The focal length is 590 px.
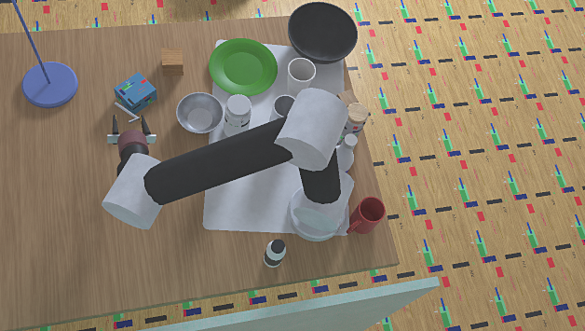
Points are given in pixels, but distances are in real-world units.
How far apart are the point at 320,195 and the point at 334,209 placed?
2.59 inches

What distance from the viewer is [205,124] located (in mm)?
1520

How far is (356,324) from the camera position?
163.2 cm

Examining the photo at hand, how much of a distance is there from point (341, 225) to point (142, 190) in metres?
0.503

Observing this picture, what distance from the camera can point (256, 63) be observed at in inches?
63.67

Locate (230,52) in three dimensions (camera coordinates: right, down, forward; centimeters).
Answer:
(-17.0, -31.0, 161.6)

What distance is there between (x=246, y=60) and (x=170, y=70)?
0.685 ft

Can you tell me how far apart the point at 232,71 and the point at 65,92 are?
426 millimetres

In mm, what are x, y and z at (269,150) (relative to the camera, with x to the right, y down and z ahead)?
(-42, -28, 1101)

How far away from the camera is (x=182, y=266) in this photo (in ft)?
4.499

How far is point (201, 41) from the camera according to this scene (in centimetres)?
162.6

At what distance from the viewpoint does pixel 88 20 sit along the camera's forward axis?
8.204 feet

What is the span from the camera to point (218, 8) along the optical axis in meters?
2.625

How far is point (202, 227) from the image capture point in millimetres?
1415

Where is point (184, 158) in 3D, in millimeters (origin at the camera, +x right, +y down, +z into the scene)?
(-210, -13, 1155)

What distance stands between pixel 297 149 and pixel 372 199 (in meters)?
0.402

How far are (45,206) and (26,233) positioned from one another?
72mm

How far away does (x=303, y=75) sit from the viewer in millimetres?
1589
